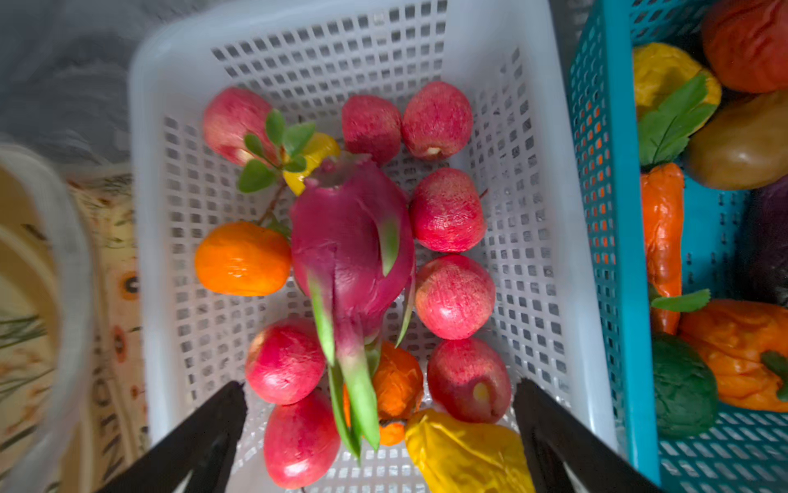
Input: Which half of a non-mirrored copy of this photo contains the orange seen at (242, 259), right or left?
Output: left
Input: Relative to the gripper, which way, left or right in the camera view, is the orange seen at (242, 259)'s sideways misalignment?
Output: left
